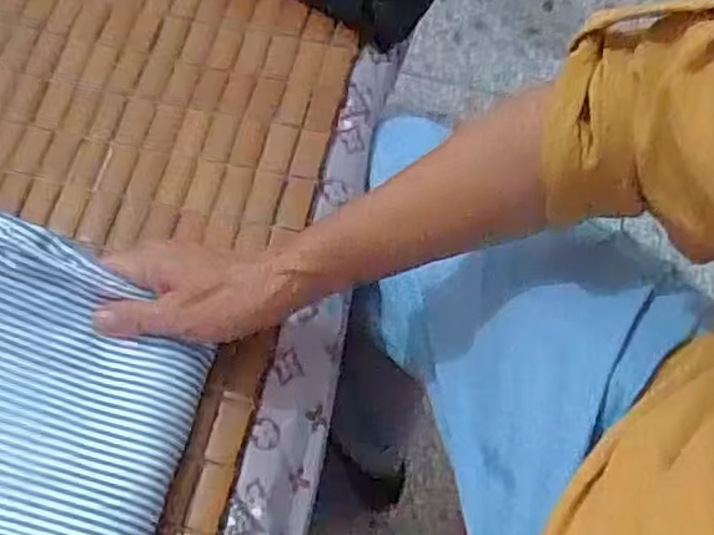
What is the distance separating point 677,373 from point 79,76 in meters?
0.458

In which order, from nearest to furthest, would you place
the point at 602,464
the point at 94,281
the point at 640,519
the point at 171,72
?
the point at 640,519 < the point at 602,464 < the point at 94,281 < the point at 171,72

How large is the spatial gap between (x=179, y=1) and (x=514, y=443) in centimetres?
42.7

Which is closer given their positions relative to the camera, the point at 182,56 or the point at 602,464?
the point at 602,464

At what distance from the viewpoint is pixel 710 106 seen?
0.338 m

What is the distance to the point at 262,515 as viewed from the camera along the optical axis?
1.493 feet

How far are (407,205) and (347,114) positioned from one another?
0.578 ft

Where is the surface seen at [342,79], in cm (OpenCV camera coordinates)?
(-1.2, -14.0, 59.2)

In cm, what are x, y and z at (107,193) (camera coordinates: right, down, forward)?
(-17.5, -5.1, 53.5)

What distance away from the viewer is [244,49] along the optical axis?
23.74 inches

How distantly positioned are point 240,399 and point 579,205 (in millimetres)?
230

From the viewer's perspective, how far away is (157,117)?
0.572m

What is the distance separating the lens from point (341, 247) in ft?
1.402

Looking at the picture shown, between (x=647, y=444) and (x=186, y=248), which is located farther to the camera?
(x=186, y=248)

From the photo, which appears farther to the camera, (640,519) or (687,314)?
(687,314)

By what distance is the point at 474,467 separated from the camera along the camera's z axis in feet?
1.494

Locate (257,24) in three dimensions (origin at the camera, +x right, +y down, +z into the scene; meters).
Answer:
(-0.078, -0.187, 0.610)

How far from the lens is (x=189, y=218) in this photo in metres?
0.533

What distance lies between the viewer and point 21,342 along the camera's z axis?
16.65 inches

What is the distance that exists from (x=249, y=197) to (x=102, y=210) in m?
0.102

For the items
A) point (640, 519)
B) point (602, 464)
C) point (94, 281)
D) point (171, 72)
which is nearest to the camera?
point (640, 519)

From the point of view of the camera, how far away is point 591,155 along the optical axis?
15.15 inches
